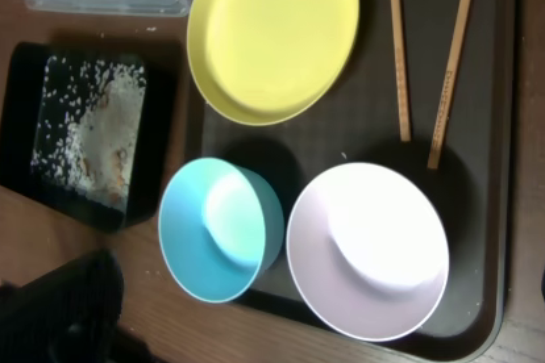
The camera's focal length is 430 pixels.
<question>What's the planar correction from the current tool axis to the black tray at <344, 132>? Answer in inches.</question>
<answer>1 in right, then 3 in down</answer>
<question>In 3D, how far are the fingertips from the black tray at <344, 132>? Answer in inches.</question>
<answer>Approximately 10 in</answer>
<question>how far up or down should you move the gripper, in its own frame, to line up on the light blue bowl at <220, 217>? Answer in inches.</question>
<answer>7 in down</answer>
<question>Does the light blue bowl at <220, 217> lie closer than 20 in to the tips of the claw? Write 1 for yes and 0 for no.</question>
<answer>1</answer>
